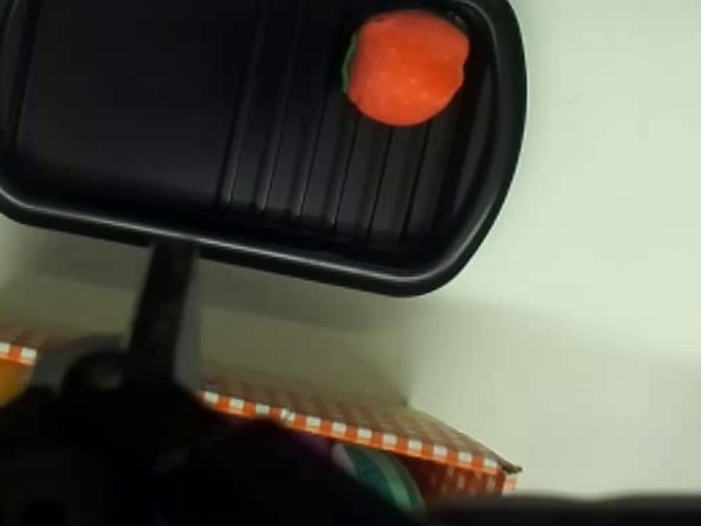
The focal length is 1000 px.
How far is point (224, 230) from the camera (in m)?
0.477
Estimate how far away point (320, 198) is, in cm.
49.2
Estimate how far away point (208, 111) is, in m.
0.486
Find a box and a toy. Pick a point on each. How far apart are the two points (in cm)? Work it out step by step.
Box: pixel (376, 439), depth ≈ 39.8 cm
Toy: pixel (407, 68), depth ≈ 43.1 cm
Gap across the image ≈ 15.1 cm
Depth gap = 43.1 - 39.8 = 3.3 cm
Straight-line distance = sqrt(gap across the image^2 + depth gap^2) = sqrt(15.1^2 + 3.3^2) = 15.5 cm
